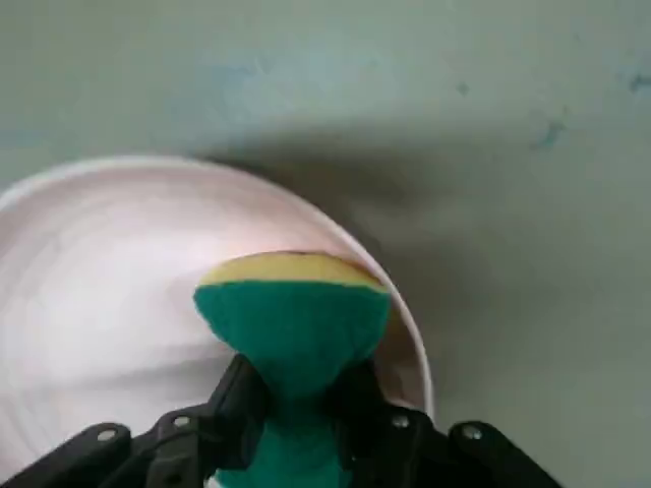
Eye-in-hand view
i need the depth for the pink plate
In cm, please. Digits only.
15.5

